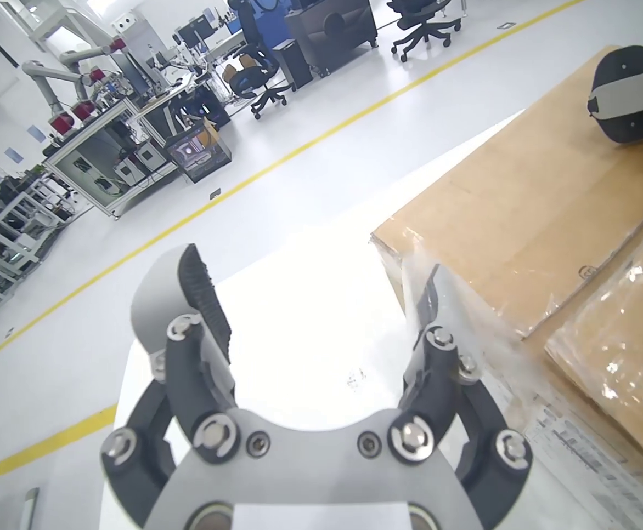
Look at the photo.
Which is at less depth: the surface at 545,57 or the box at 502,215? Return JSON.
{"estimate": "box at 502,215"}

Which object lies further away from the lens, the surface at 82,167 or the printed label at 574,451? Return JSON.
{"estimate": "surface at 82,167"}

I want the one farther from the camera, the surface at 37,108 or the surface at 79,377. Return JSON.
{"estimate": "surface at 37,108"}

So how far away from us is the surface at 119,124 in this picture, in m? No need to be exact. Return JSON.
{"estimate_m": 2.7}

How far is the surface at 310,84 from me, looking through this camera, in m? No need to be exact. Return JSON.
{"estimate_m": 3.1}

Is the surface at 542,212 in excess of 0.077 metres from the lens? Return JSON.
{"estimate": true}

